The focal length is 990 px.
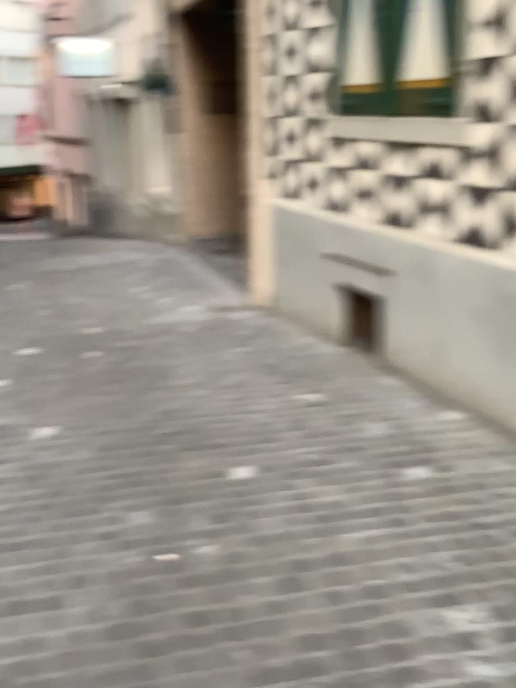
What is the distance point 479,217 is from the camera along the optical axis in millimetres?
4278

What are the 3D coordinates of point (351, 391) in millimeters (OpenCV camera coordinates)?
(464, 234, 4887)

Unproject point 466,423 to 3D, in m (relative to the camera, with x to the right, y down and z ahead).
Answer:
(0.93, 0.35, 4.38)

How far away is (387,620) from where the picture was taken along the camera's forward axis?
2.69m

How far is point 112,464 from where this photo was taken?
3.96 meters

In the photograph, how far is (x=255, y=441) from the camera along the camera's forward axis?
4183 millimetres

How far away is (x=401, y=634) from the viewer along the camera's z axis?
2614 mm

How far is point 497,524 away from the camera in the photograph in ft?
10.7

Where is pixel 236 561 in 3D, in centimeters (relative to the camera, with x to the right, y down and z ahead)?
(-6, 67, 308)

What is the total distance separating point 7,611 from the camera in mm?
2826

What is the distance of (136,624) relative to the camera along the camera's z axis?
2.72 meters

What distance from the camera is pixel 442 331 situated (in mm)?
4731
